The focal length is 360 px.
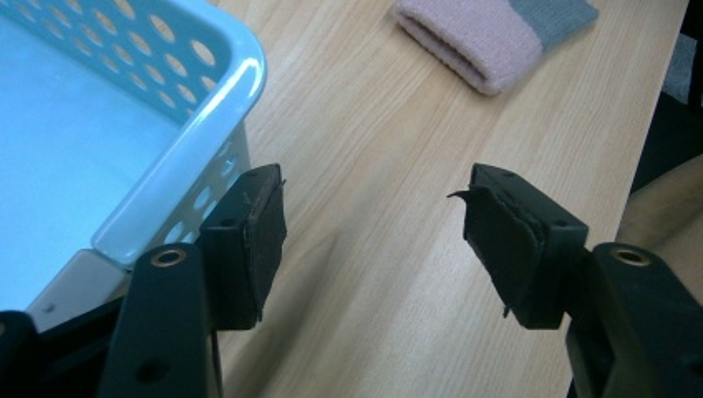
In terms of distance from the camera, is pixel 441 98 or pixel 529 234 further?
pixel 441 98

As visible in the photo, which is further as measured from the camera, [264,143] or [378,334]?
[264,143]

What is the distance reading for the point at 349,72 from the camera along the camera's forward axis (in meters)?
0.197

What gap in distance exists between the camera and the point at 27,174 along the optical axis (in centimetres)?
15.5

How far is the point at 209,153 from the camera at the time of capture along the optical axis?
0.277 ft

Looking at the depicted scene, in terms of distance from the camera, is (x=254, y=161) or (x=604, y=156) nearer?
(x=254, y=161)

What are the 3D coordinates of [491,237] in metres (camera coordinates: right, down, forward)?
(0.036, 0.010, 0.092)

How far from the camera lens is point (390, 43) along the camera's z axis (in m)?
0.208

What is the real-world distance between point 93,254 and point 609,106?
0.867 ft

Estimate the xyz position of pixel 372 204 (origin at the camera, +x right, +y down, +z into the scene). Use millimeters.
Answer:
(10, 3, 174)

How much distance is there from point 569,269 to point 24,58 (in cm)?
23.7

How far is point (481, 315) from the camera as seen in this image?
0.164 m

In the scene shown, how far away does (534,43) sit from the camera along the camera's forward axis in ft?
0.678

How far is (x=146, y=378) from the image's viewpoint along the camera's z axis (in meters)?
0.048

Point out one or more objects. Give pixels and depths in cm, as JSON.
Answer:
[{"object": "light blue basket", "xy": [224, 92], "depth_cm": 8.9}]

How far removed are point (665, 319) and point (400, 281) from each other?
113mm

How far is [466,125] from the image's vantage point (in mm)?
198

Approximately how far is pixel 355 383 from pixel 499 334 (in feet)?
0.227
